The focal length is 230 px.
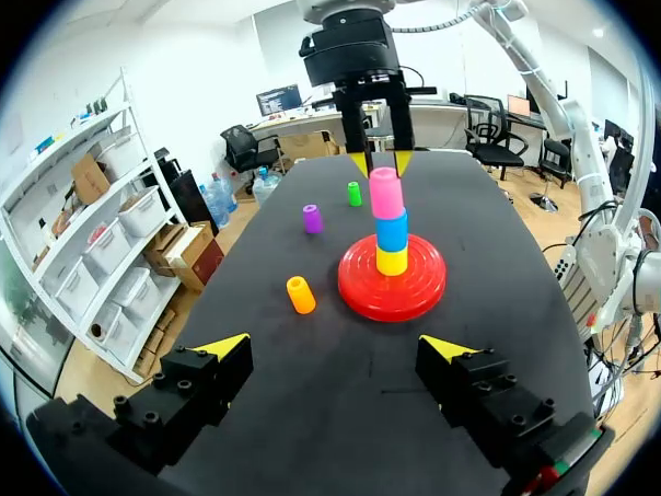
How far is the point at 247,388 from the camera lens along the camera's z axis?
259mm

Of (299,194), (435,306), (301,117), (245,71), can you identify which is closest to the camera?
(435,306)

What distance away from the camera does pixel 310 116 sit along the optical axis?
7.033 feet

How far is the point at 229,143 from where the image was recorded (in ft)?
7.618

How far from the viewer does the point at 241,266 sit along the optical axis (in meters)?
0.482

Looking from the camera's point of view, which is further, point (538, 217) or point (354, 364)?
point (538, 217)

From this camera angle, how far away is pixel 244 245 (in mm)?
548

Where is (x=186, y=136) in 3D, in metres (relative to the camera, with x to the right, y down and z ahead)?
(-1.568, -1.204, 1.916)

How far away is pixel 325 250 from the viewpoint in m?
0.465

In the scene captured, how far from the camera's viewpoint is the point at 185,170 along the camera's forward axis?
5.949 ft

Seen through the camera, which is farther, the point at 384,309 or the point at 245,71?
the point at 245,71

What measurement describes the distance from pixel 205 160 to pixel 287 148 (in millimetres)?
989

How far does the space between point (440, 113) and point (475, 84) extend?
0.722 m

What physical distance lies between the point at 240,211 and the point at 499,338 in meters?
2.592

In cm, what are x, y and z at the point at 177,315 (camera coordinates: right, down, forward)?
(-115.6, 49.1, 140.0)

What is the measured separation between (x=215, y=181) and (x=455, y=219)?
2383 millimetres

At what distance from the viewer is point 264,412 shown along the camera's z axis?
22.9 centimetres

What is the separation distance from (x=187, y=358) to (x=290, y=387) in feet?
0.773

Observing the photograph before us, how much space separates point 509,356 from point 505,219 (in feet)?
1.129

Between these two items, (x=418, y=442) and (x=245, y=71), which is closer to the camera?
(x=418, y=442)

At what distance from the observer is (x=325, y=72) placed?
0.133 m

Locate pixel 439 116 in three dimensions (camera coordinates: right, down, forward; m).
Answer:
(1.250, -1.575, 2.183)

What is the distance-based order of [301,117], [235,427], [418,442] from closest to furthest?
[418,442], [235,427], [301,117]
